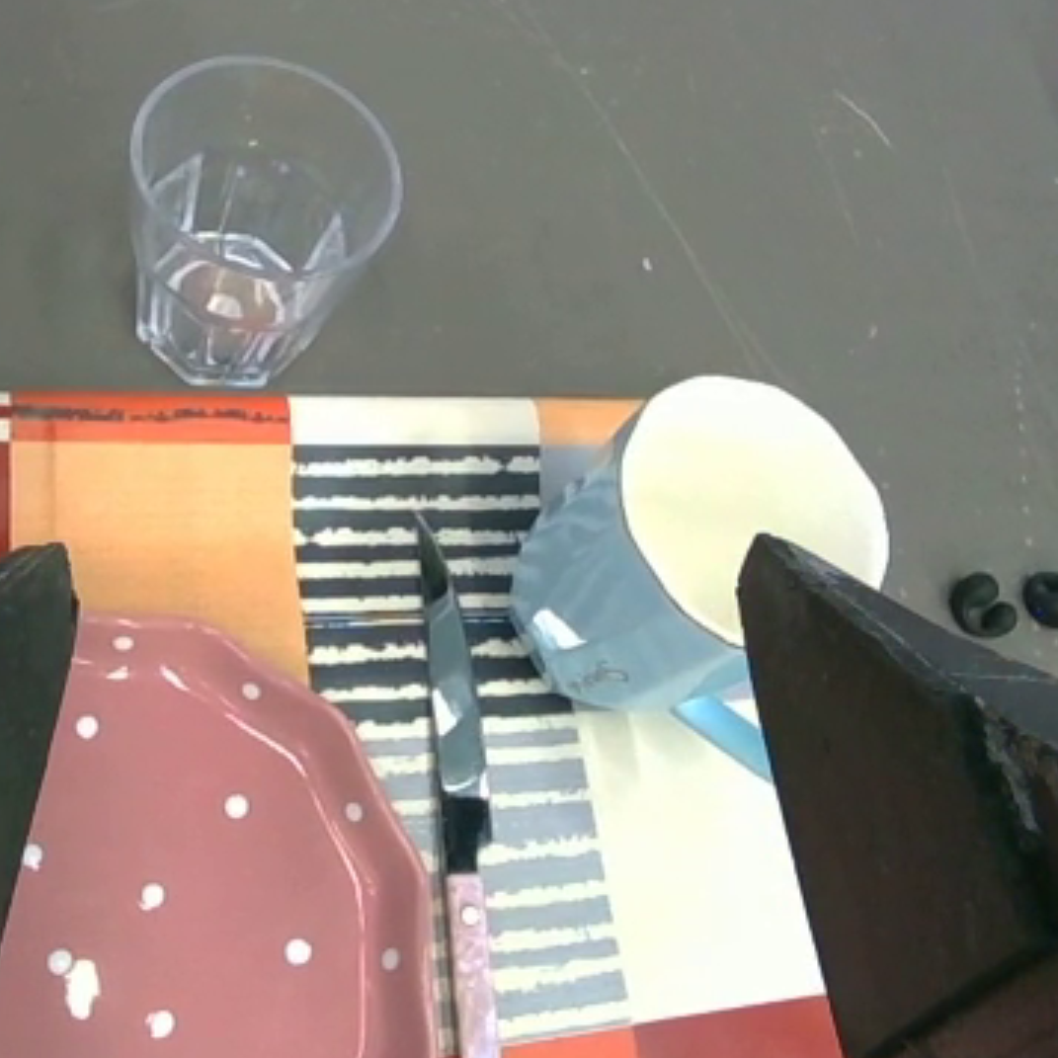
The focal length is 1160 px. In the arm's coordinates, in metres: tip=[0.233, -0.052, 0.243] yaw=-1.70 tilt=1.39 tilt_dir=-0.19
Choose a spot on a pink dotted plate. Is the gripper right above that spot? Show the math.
Pink dotted plate: pixel (217, 932)
Where the gripper would land: (186, 844)
Error right in the picture ≈ 0.011 m
Error up in the picture ≈ -0.023 m
Picture right, in the arm's axes = (cos(yaw), sin(yaw)) = (cos(-1.70), sin(-1.70)) = (-0.129, -0.992)
Picture up, in the arm's axes = (-sin(yaw), cos(yaw)) = (0.992, -0.129)
Move = error right · picture right + error up · picture up = 0.011 · (-0.129, -0.992) + (-0.023) · (0.992, -0.129) = (-0.024, -0.008) m
New position = tip + move = (0.233, -0.052) + (-0.024, -0.008) = (0.209, -0.060) m
Length of the move = √((-0.024)² + (-0.008)²) = 0.025 m
Lined up (within 0.02 m)? 0.025 ≥ 0.02, so no
